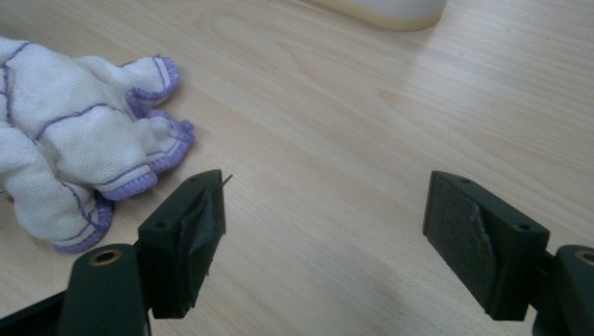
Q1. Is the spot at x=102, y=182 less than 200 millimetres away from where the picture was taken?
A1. yes

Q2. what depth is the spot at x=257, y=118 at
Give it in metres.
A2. around 0.187 metres

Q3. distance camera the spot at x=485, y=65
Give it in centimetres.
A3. around 20.3 centimetres

